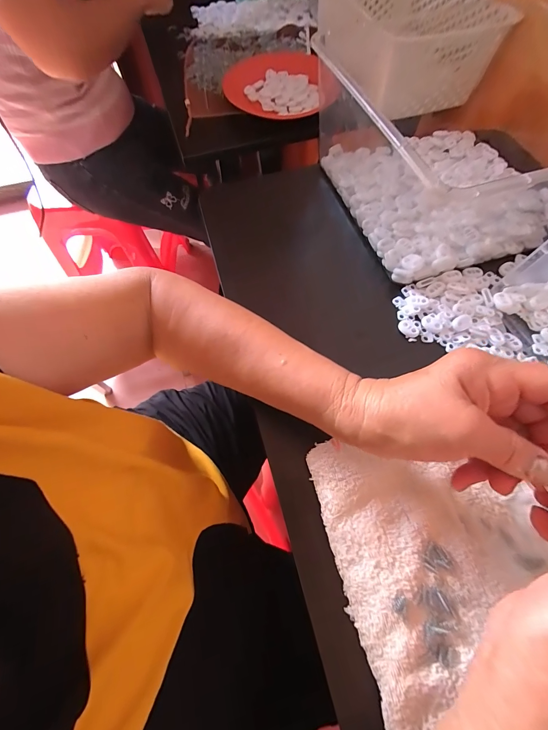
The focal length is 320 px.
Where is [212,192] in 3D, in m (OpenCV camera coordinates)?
(-0.093, -0.261, 0.457)

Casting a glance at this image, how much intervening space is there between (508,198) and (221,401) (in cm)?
49.4

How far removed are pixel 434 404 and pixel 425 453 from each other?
0.031 m

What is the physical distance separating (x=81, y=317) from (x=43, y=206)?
0.814m

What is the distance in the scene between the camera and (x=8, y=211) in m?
1.396

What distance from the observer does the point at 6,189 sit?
1408mm

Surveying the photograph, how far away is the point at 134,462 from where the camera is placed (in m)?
0.229

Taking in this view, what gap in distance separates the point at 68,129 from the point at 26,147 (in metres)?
0.098

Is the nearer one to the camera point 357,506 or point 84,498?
point 84,498

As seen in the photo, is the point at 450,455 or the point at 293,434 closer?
the point at 450,455

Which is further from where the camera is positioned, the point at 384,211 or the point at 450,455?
the point at 384,211

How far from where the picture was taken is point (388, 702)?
221 mm

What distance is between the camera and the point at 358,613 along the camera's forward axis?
24.3 centimetres

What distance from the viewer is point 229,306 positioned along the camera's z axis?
27.6cm

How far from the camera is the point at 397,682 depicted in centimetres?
22.1

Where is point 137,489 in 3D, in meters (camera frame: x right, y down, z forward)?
(-0.096, 0.086, 0.226)

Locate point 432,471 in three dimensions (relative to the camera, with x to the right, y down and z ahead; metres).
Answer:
(0.132, 0.087, 0.278)

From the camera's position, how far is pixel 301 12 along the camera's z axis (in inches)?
27.24

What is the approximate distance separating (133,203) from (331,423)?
80.2cm

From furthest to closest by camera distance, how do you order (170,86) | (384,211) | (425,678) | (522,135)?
1. (170,86)
2. (522,135)
3. (384,211)
4. (425,678)

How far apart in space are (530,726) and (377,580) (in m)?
0.100

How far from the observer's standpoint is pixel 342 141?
52.2 cm

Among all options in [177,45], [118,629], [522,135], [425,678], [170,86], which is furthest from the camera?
[170,86]
